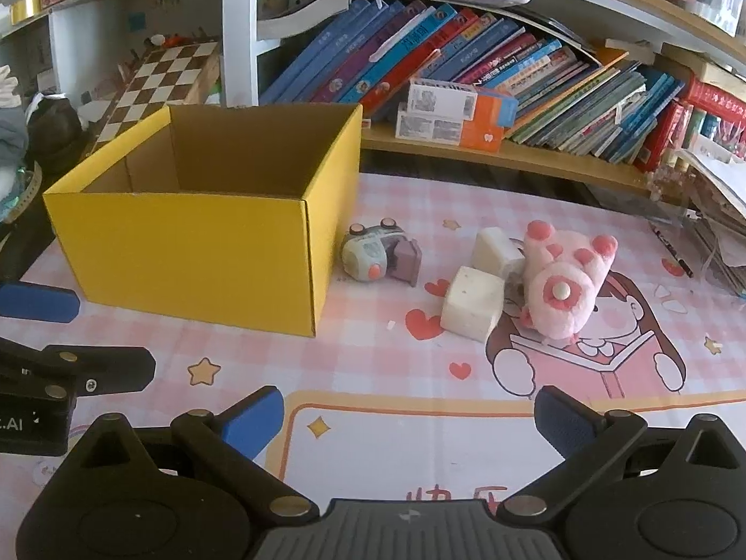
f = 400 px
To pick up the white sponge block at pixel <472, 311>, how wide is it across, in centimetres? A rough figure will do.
Close to 5 centimetres.
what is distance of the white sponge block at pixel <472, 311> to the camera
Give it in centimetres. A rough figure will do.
It's roughly 31 centimetres from the lens.
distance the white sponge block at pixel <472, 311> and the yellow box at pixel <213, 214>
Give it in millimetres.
Around 200 millimetres.
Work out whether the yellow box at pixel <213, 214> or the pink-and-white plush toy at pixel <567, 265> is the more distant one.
The pink-and-white plush toy is the more distant one.
